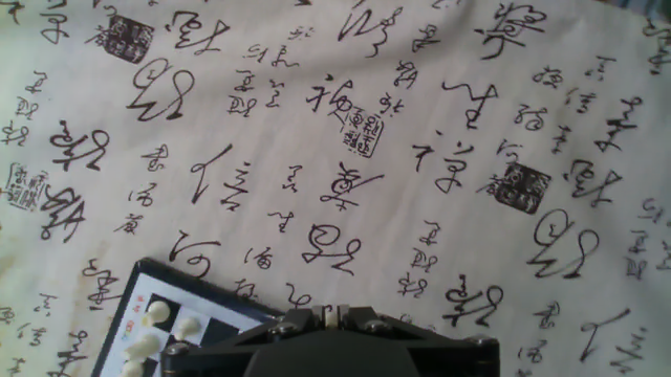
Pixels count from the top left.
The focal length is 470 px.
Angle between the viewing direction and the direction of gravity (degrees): 5
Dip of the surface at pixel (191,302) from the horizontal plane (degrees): 4
